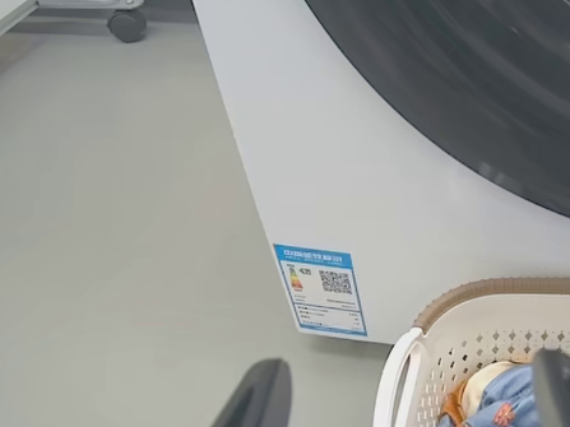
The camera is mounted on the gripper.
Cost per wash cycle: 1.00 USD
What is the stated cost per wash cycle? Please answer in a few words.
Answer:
1.00 USD
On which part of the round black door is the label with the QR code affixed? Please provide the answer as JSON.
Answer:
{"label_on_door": false, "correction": "The label with the QR code is affixed to the white front panel, near its lower left corner, and not to the round black door."}
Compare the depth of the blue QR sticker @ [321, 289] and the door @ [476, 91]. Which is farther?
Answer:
blue QR sticker
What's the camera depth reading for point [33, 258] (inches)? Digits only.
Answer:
31.9
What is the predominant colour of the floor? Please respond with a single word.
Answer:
Grey
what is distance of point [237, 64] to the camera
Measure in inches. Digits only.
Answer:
16.7
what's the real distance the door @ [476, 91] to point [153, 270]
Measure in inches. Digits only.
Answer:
19.7
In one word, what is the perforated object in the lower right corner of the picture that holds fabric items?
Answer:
Basket
